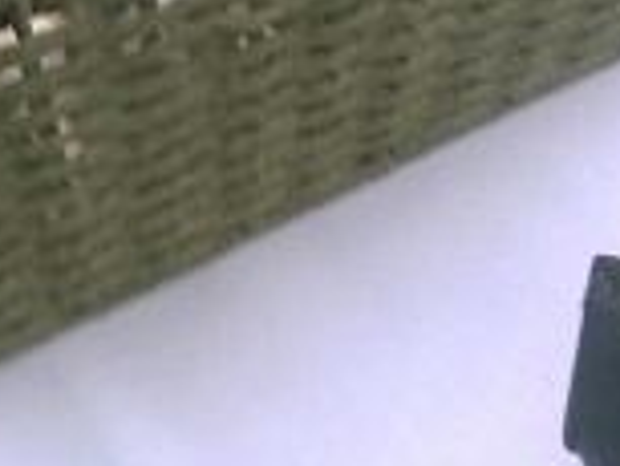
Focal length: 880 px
**Question:** camera to point [435, 38] distance pls
Measure in centimetres.
**Answer:** 25.3

**Question:** How far does point [6, 164] lie from the point of view of this shot (centimetres)?
**Answer:** 18.7

**Question:** Point [520, 50] from point [435, 38], distance (centimetres)?
**Answer:** 4.4

**Question:** Point [135, 241] nearer to the lens than point [565, 123]?
**Answer:** yes

**Question:** How far is point [468, 261] from where the picture was taken (centimetres)?
**Answer:** 27.2

